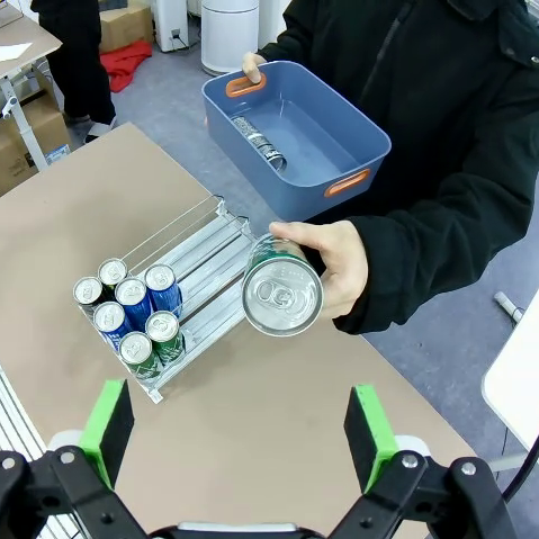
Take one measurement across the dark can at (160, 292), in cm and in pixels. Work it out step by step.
True size ≈ 4.6 cm
Edges: (151, 296), (178, 287)
Size in the image = sqrt((178 - 151)^2 + (296 - 287)^2) = 28 px
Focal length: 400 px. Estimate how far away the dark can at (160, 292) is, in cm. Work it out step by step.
Distance from the camera = focal length * true size / size in the image = 400 * 4.6 / 28 = 65.7 cm
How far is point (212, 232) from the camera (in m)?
0.87
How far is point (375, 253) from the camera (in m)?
0.41
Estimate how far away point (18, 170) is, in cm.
191.4
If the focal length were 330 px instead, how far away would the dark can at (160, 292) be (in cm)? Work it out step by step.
Distance from the camera = focal length * true size / size in the image = 330 * 4.6 / 28 = 54.2 cm
